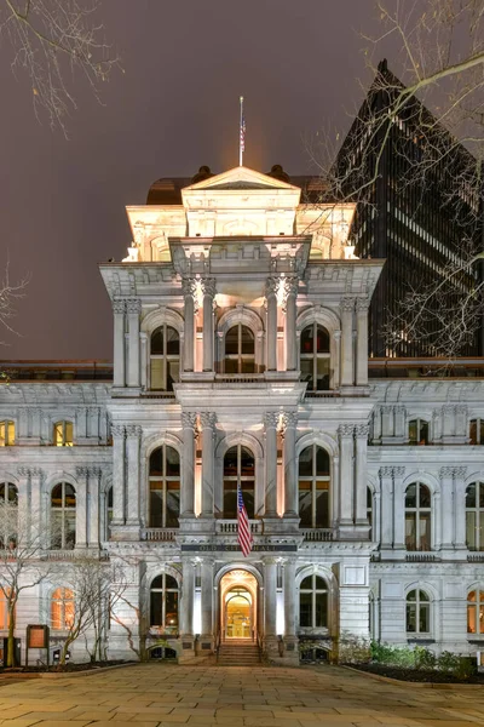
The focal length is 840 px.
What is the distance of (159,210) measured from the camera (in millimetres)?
46406

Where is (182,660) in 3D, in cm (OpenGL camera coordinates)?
(-277, -1376, -3881)

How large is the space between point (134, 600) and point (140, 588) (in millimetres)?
651

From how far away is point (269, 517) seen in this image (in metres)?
40.3

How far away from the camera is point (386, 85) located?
14.5 m

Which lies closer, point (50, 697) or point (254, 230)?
point (50, 697)

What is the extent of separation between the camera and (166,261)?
150 feet

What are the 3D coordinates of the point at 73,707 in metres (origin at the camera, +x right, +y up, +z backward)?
(-3.62, -7.36, -17.98)

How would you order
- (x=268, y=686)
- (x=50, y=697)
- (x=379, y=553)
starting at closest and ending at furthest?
(x=50, y=697), (x=268, y=686), (x=379, y=553)

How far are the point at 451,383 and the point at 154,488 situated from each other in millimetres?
18108

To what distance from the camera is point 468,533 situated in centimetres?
4828

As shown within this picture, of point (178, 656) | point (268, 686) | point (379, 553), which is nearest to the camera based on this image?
point (268, 686)

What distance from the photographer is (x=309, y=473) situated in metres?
43.8

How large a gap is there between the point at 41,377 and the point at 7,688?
97.9ft

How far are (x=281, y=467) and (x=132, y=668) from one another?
11594 millimetres

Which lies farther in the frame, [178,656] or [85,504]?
[85,504]

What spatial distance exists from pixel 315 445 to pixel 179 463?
715 cm

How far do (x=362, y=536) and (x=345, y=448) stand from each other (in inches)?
174

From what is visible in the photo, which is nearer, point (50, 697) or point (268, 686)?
point (50, 697)

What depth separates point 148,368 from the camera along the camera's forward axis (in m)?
44.3

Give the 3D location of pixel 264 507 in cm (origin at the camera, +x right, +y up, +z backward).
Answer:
(110, -706, -4128)

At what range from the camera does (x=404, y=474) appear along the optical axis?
4859cm

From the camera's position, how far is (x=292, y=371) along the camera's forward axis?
4128 centimetres
